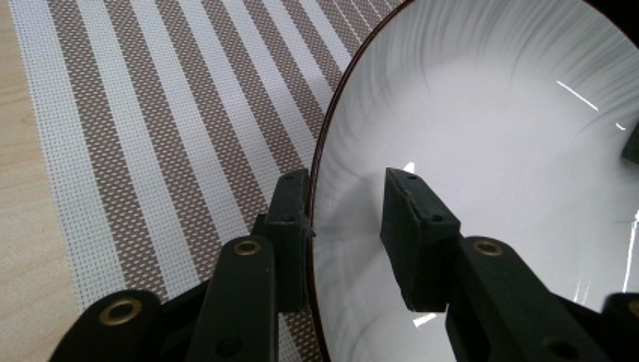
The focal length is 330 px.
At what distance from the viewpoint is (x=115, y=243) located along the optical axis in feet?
0.383

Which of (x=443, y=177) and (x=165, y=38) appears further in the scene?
(x=165, y=38)

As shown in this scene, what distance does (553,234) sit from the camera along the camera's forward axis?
0.494ft

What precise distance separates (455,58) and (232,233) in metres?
0.112

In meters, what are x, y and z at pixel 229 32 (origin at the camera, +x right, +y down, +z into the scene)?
(-0.047, -0.078, 0.172)

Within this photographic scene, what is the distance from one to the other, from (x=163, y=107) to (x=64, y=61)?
0.046 metres

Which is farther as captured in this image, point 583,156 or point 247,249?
point 583,156

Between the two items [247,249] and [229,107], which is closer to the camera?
[247,249]

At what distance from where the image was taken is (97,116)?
134mm

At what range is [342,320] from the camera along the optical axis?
92mm

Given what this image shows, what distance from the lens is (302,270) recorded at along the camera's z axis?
0.254 ft

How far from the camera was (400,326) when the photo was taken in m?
0.105

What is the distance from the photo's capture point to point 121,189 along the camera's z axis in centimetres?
12.5

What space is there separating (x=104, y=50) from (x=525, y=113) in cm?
19.7

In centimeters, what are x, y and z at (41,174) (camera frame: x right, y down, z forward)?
(-10.3, -0.3, 12.0)

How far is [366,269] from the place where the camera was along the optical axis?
4.07 inches

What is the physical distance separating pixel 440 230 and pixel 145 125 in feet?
0.410
